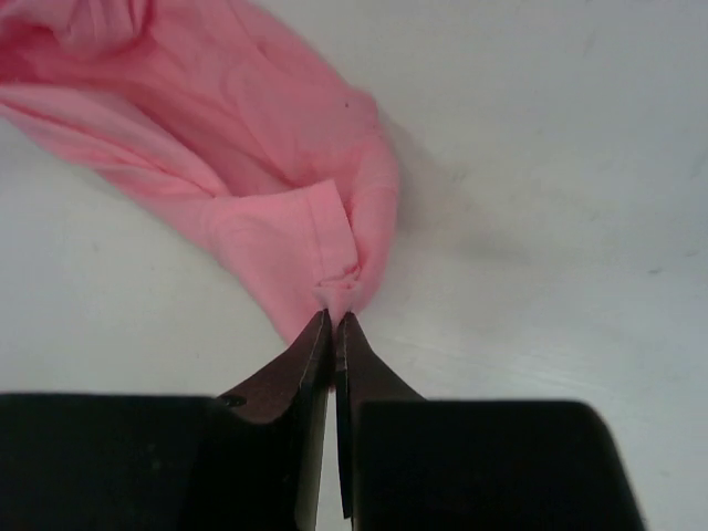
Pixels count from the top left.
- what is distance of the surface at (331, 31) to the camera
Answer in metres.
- Around 0.315 metres.
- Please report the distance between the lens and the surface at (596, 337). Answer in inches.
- Around 11.4 inches.
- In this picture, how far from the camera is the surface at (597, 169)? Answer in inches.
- Around 10.9 inches.
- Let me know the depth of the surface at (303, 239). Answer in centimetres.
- Around 24.8 centimetres.
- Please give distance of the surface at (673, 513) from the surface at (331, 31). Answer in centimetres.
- Around 41.3 centimetres.
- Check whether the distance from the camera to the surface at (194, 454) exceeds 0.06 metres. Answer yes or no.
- No.
